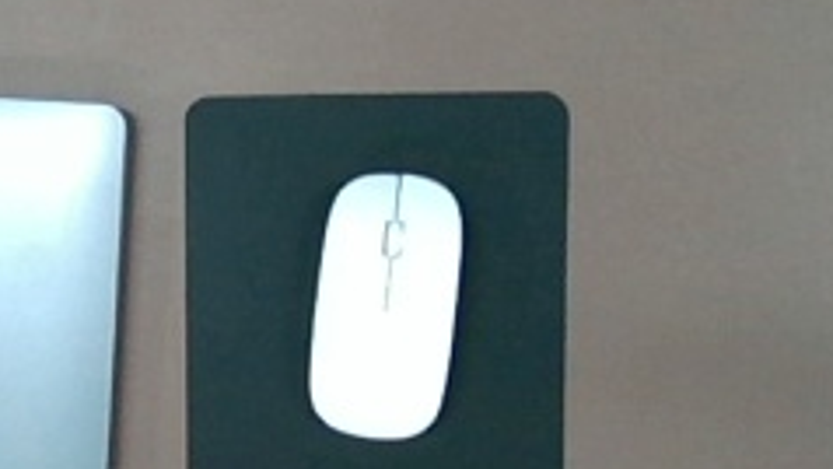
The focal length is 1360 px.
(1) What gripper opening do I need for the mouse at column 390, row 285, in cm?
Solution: 5.7
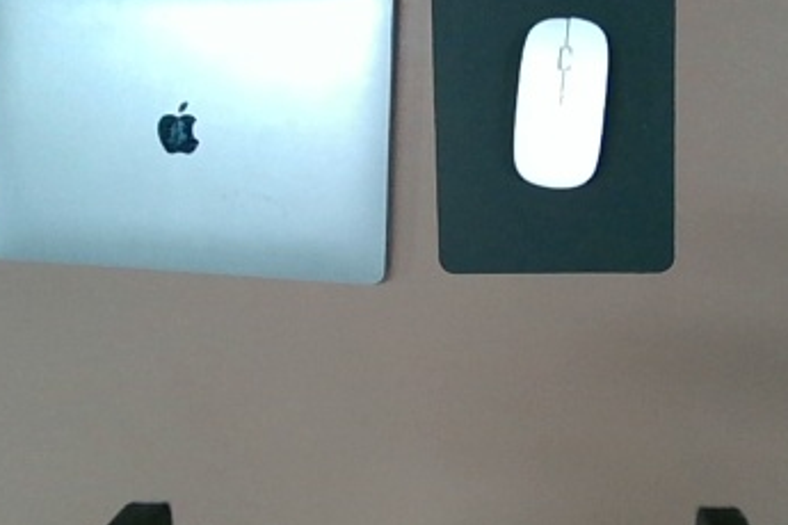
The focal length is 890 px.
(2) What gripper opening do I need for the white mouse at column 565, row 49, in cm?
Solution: 5.8
